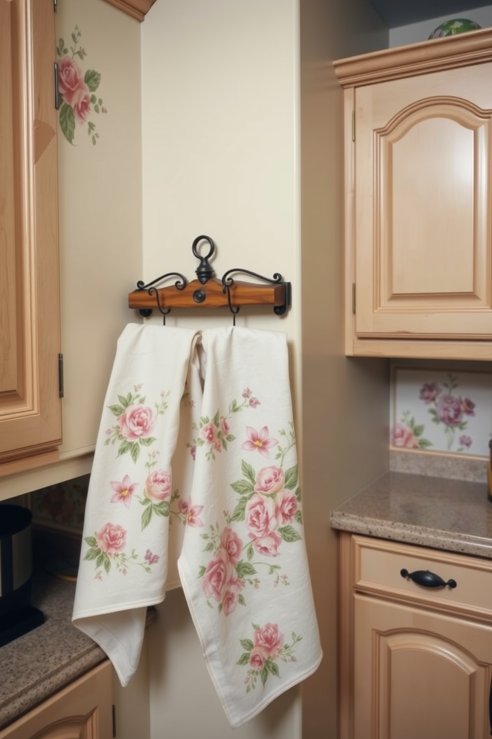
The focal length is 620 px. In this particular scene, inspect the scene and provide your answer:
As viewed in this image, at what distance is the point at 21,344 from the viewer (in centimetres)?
111

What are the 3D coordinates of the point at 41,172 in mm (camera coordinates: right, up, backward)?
(-373, 358, -1120)

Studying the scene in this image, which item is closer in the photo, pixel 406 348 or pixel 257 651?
pixel 257 651

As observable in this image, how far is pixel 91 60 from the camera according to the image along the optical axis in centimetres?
126

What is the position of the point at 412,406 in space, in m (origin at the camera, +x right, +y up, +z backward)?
(0.50, -0.11, -1.86)

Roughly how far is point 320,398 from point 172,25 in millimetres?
891

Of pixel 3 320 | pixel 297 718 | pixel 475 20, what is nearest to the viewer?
pixel 3 320

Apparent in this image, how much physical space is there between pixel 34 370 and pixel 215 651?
614mm

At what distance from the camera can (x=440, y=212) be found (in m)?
1.43

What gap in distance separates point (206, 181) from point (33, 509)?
105 cm

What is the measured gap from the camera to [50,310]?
1.15 meters

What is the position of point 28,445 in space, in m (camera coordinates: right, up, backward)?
(-0.39, -0.14, -1.11)

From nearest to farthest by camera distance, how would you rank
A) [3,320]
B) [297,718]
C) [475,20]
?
1. [3,320]
2. [297,718]
3. [475,20]

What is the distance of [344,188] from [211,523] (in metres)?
0.86

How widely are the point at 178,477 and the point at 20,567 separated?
1.17 ft

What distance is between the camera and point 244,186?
129cm

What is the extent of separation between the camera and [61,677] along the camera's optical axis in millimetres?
1123

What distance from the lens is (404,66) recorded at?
1.43 metres

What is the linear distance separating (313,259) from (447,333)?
38 centimetres

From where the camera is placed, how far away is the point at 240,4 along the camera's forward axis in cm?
128

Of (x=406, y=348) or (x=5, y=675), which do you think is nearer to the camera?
(x=5, y=675)

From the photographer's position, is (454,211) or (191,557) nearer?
(191,557)

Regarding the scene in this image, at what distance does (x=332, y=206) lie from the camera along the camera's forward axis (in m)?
1.43
